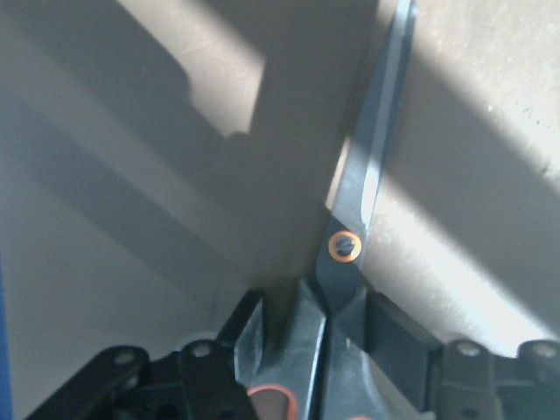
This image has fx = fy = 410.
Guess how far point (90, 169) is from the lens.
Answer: 0.143 meters
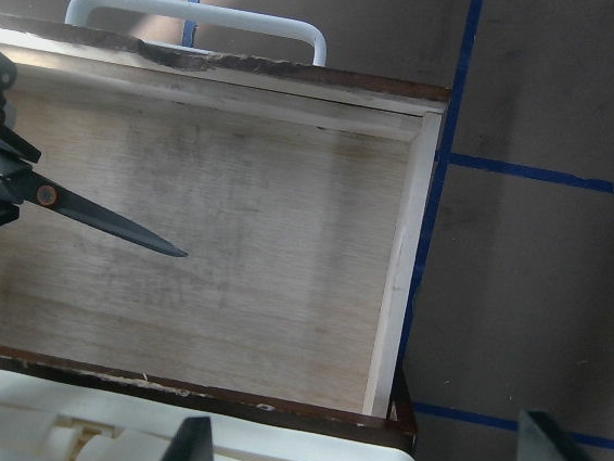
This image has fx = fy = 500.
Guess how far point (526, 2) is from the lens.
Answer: 0.425 meters
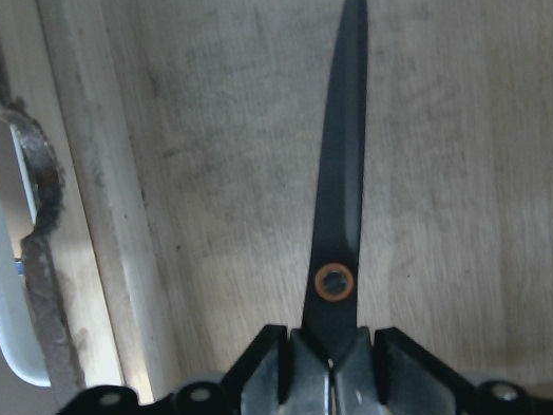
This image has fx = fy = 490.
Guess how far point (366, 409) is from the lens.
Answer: 0.126 meters
